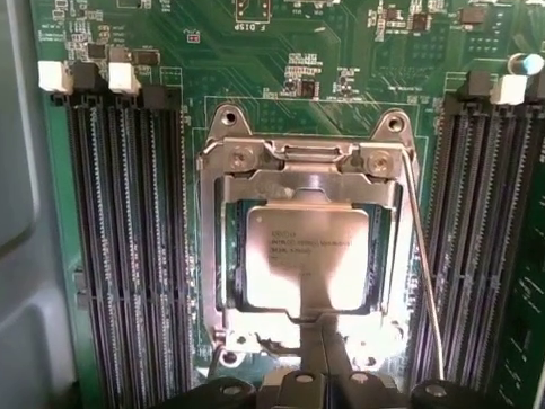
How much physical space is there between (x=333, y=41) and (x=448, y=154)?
54mm

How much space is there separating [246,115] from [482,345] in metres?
0.126

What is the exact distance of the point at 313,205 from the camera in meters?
0.151

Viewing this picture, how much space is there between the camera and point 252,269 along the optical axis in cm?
15.8

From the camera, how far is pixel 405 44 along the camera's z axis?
142 mm

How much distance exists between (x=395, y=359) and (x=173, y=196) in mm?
108

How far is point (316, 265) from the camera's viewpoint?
157 millimetres

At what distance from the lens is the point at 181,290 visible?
0.170m

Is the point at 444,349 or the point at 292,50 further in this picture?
the point at 444,349

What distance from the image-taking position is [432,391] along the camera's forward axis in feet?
0.324

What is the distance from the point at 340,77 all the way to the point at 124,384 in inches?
5.81

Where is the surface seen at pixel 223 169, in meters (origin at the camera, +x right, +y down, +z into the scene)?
(-0.016, -0.012, 0.151)

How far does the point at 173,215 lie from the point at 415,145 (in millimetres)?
89

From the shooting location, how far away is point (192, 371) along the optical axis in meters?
0.181

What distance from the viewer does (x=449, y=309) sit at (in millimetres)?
166

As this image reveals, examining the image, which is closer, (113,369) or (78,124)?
(78,124)

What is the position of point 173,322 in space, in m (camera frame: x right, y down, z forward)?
(-0.039, 0.046, 0.174)

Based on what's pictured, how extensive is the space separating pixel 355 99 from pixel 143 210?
83 millimetres

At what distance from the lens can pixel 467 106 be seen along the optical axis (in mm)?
132

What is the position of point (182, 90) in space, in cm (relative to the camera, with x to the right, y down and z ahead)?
(-3.0, -3.8, 14.9)

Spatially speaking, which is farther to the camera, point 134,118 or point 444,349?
point 444,349
